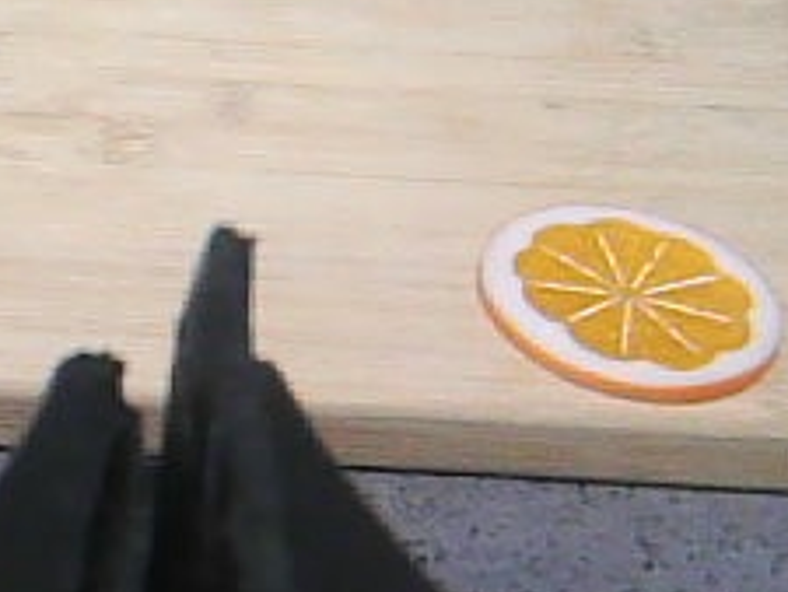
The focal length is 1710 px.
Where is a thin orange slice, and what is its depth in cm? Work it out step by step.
Pixel: (635, 299)
Edges: (482, 268), (778, 342)
Apparent size = √((778 − 482)² + (342 − 268)²) = 305 px
Actual size ≈ 5.7 cm
Depth = focal length × actual size ÷ apparent size = 1710 × 5.7 ÷ 305 = 32.0 cm
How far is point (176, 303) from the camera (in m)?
0.340
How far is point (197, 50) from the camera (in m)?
0.422
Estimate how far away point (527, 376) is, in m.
0.326
